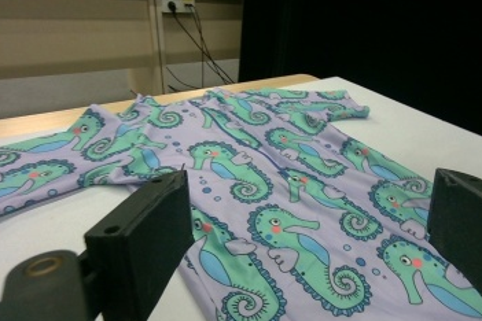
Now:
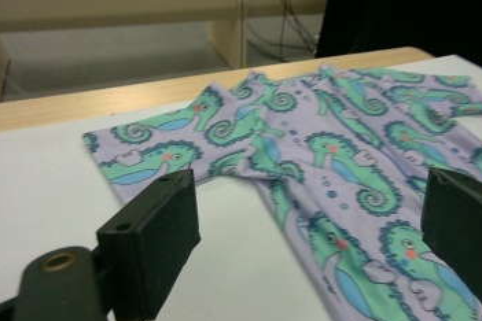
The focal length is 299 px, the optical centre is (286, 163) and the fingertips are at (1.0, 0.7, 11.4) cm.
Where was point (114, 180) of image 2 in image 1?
out of view
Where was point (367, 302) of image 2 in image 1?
[227, 273]
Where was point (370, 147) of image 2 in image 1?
[248, 149]
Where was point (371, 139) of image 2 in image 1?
[250, 142]
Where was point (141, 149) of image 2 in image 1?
[3, 171]
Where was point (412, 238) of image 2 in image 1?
[279, 216]
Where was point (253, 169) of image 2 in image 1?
[126, 175]
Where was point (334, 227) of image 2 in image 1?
[203, 215]
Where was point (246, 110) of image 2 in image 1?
[129, 128]
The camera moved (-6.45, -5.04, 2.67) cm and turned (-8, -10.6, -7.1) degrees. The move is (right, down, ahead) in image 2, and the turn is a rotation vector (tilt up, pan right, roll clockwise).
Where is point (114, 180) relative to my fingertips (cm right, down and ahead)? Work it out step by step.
In image 1: out of view, so can't triangulate
Depth ≈ 25.8 cm
Right of the camera ≈ -15.0 cm
Down from the camera ≈ 1.4 cm
From the fingertips = (right, down, depth) - fingertips = (-15.0, 1.4, 25.8) - (1.0, 0.7, 11.4) = (-16.0, 0.7, 14.4) cm
If I closed now, would that point be between the fingertips? no
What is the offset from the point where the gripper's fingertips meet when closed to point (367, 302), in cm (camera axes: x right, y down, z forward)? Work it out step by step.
In image 1: (227, 273)
Lens distortion: small
With the camera's turn undone = (227, 273) rotated by (8, 10.6, 7.1) degrees = (274, 222)
Shift in x = 274 - 367 = -93 px
Pixels from centre = 274 - 286 = -12 px
Depth = (focal length × move right - pixels from centre × move ahead) / shift = (299 × (-6.45) - (-12) × 2.67) / (-93) = (-1928.55 - (-32.04)) / (-93) = -1896.51 / (-93) = 20.4 cm
Right of the camera = (x - centre x) × depth / focal length = (367 - 286) × 20.4 / 299 = 5.5 cm
Down from the camera = (y - centre y) × depth / focal length = (302 - 163) × 20.4 / 299 = 9.5 cm
From the fingertips = (right, down, depth) - fingertips = (5.5, 9.5, 20.4) - (1.0, 0.7, 11.4) = (4.5, 8.8, 9.0) cm
If I closed now, would that point be between the fingertips? no
